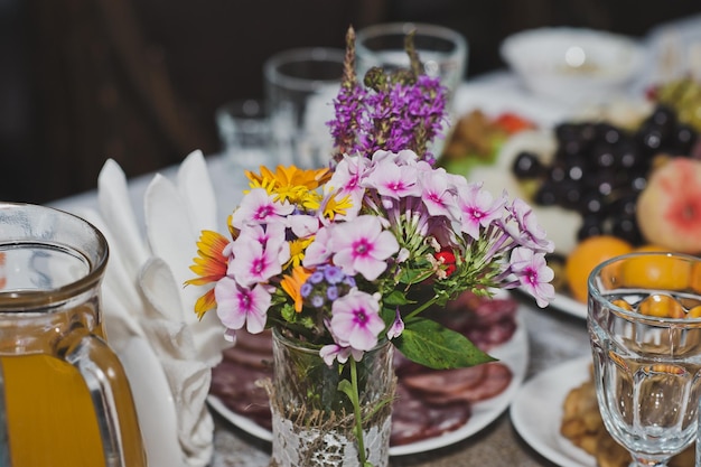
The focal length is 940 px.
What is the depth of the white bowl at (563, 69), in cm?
152.3
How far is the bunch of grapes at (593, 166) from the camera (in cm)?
108.9
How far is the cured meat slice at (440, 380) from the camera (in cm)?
78.4
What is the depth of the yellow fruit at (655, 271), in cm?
68.7
